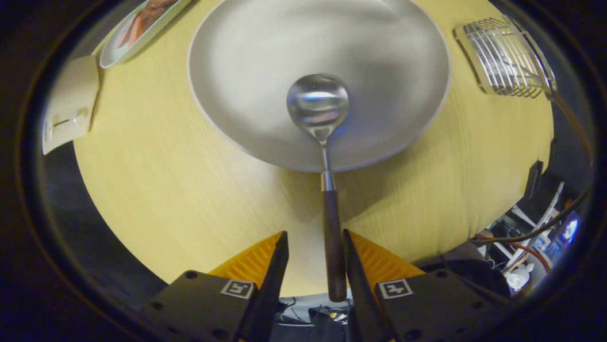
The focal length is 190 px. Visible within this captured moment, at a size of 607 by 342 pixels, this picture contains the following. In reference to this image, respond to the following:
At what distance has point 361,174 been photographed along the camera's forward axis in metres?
0.174

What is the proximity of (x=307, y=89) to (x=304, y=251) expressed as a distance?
0.201m

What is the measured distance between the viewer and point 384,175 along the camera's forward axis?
6.76 inches

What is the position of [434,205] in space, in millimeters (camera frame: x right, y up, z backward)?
(151, -47, -178)

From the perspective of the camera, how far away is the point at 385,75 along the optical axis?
13.0cm

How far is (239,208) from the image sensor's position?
0.651 ft

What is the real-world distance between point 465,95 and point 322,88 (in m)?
0.163

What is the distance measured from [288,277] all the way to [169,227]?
0.205 meters

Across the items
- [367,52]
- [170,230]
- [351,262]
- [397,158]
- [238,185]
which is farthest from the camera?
[170,230]

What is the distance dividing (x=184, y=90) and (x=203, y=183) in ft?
0.397

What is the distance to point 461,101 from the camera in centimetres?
13.4

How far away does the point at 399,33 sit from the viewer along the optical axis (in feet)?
0.356

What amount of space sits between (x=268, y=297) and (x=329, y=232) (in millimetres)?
68

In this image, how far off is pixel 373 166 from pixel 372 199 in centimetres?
4.0

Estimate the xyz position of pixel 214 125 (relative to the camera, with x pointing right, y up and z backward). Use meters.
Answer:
(-0.073, 0.041, -0.136)

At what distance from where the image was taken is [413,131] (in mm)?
124

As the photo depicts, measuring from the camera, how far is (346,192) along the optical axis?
0.181m

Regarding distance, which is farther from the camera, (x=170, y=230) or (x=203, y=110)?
(x=170, y=230)

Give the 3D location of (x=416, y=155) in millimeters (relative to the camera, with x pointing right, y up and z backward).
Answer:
(110, 17, -161)

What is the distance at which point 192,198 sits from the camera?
0.664ft

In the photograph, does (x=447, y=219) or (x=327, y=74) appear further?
(x=447, y=219)

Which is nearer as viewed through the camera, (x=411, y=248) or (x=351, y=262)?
(x=351, y=262)

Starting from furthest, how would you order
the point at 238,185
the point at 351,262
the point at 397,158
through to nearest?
1. the point at 238,185
2. the point at 397,158
3. the point at 351,262
